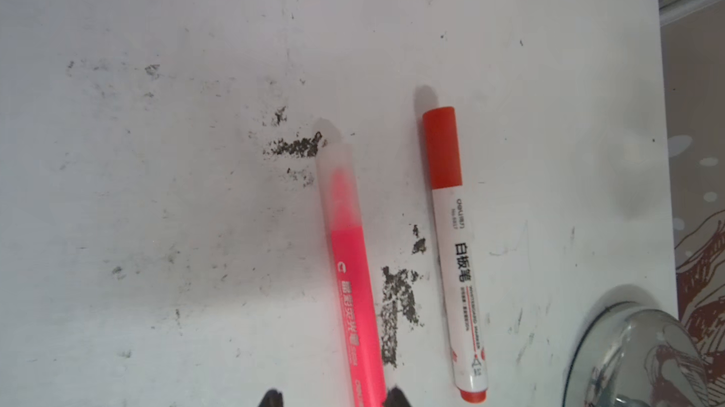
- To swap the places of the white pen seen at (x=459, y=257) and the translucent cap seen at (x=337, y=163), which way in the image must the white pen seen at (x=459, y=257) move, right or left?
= left
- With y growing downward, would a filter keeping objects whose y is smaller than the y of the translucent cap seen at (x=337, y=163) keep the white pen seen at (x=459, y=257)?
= no
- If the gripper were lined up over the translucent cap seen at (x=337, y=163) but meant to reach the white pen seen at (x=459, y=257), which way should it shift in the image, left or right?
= right
